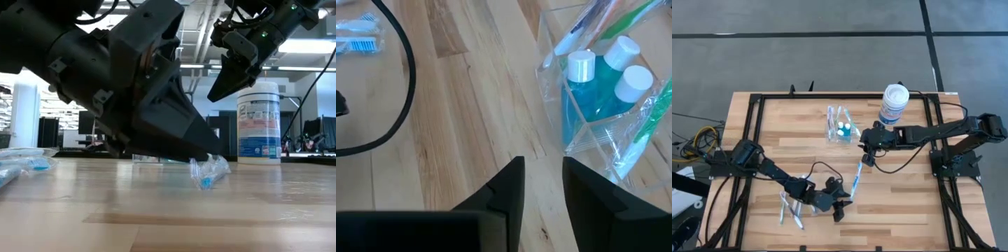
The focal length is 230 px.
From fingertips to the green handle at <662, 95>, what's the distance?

Close to 116 millimeters.

